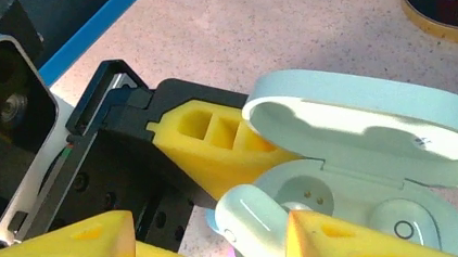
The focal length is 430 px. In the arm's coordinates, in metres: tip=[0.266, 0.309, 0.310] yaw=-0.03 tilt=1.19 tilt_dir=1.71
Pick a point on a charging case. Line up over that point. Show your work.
Charging case: pixel (377, 140)
Going straight down, the gripper lands at: (234, 253)
Gap right in the picture ≈ 0.039 m
Gap up in the picture ≈ 0.025 m
Picture right, in the arm's axes = (cos(yaw), sin(yaw)) = (cos(-0.03), sin(-0.03)) = (1.000, -0.030)
Picture up, in the arm's axes = (-sin(yaw), cos(yaw)) = (0.030, 1.000)
Move = gap right × picture right + gap up × picture up = 0.039 × (1.000, -0.030) + 0.025 × (0.030, 1.000) = (0.040, 0.024) m
New position = tip + move = (0.266, 0.309) + (0.040, 0.024) = (0.306, 0.333) m
Distance to move = √(0.040² + 0.024²) = 0.047 m
Lined up already (within 0.02 m)? 0.047 ≥ 0.02, so no
